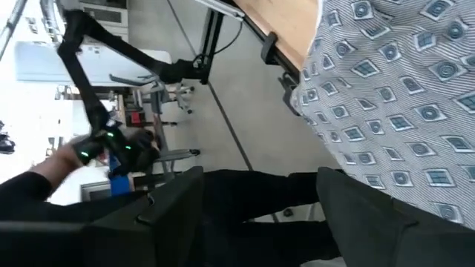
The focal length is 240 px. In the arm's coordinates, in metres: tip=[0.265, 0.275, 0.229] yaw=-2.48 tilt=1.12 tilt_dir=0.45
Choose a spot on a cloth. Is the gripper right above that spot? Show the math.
Cloth: pixel (383, 99)
Spot straight below the gripper: (445, 144)
Gap right in the picture ~ -0.049 m
Gap up in the picture ~ 0.032 m
Picture right, in the arm's axes = (cos(yaw), sin(yaw)) = (cos(-2.48), sin(-2.48)) = (-0.789, -0.614)
Picture up, in the arm's axes = (-sin(yaw), cos(yaw)) = (0.614, -0.789)
Move = gap right * picture right + gap up * picture up = -0.049 * (-0.789, -0.614) + 0.032 * (0.614, -0.789) = (0.058, 0.005) m
Target = tip + move = (0.265, 0.275) + (0.058, 0.005) = (0.323, 0.280) m
Distance to move = sqrt(0.058**2 + 0.005**2) = 0.058 m
Lined up (within 0.02 m)? 0.058 >= 0.02, so no
